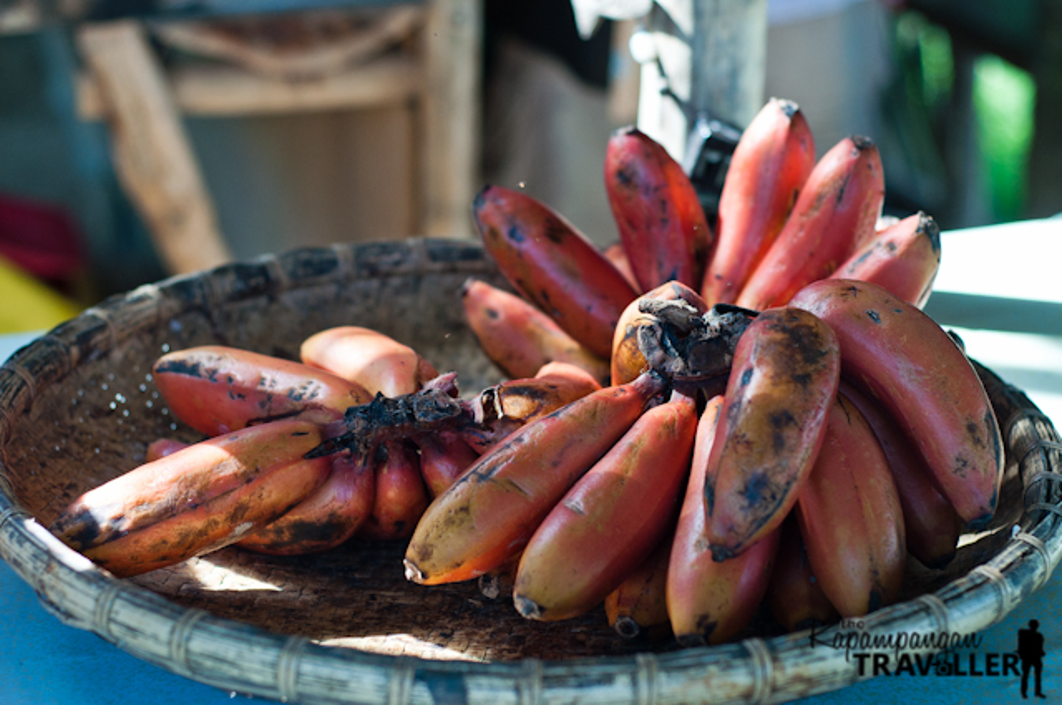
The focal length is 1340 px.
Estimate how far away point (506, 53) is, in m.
1.900
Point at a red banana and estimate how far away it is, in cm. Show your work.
Pixel: (193, 498)
Edges: (67, 544), (326, 458)
Size in the image = √((326 − 67)² + (544 − 458)²) = 273 px
Physical size ≈ 12.0 cm
Depth = focal length × physical size / size in the image = 1340 × 12.0 / 273 = 58.9 cm
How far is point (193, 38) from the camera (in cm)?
149.7
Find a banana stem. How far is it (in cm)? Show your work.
Pixel: (692, 342)
Edges: (638, 342), (735, 342)
Size in the image = 735 − 638 = 97 px
Physical size ≈ 4.3 cm
Depth = focal length × physical size / size in the image = 1340 × 4.3 / 97 = 59.4 cm
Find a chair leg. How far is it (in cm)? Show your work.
Pixel: (151, 148)
Edges: (105, 25), (201, 267)
Size in the image = √((201 − 105)² + (267 − 25)²) = 260 px
Physical size ≈ 29.6 cm
Depth = focal length × physical size / size in the image = 1340 × 29.6 / 260 = 152.6 cm
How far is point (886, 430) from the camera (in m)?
0.590
